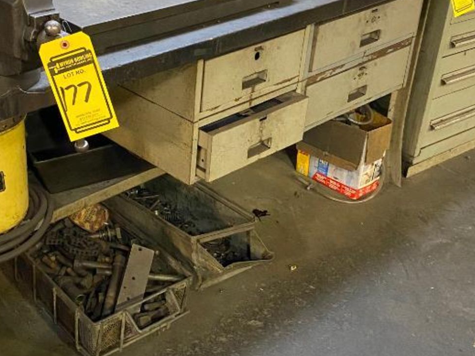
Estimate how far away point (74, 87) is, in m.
1.173
